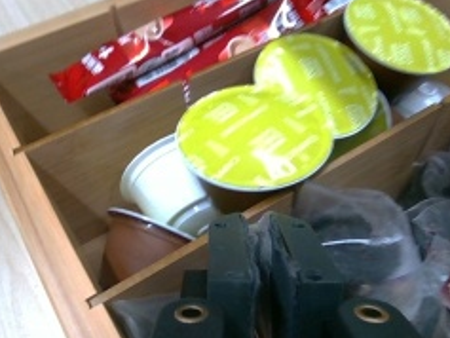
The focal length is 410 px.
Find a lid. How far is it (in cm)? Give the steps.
Pixel: (251, 133)
Opposite edges: (177, 138), (331, 138)
Size in pixels = 331 - 177 = 154 px
Actual size ~ 5.1 cm
Depth = focal length * actual size / size in pixels = 410 * 5.1 / 154 = 13.6 cm
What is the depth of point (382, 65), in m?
0.171
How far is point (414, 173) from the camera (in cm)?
18.0
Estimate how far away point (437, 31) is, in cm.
18.2
